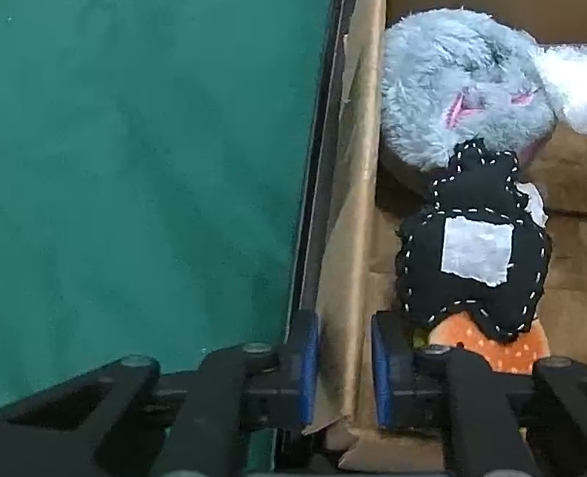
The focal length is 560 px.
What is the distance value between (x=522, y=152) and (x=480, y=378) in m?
0.140

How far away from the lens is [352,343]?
13.0 cm

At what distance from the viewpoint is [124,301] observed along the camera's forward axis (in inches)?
9.29

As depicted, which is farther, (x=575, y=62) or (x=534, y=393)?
(x=575, y=62)

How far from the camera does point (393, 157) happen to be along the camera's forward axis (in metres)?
0.211

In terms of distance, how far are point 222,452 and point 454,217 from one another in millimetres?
139

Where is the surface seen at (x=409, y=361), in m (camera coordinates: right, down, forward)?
(0.023, 0.025, 0.108)

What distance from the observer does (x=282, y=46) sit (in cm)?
30.3

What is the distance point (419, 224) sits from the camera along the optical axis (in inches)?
7.66

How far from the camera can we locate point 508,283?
181 mm

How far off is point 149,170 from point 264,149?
0.058m

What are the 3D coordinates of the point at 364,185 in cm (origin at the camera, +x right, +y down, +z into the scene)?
(1.9, -1.4, 14.5)

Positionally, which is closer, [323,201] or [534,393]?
[534,393]

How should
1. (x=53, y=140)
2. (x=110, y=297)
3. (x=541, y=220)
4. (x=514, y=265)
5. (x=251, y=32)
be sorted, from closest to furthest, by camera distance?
(x=514, y=265) < (x=541, y=220) < (x=110, y=297) < (x=53, y=140) < (x=251, y=32)

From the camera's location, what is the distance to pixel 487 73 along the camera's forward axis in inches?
8.03

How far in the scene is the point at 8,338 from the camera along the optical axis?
0.737 feet

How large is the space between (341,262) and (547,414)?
76mm

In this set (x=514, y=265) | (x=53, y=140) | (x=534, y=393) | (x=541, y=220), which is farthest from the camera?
(x=53, y=140)

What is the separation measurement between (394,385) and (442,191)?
0.362 ft

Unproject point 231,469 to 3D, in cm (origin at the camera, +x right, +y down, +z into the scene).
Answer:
(-0.8, 3.0, 6.7)

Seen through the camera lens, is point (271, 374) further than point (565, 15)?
No

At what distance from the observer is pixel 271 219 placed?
0.838 ft

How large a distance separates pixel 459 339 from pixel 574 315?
74 millimetres
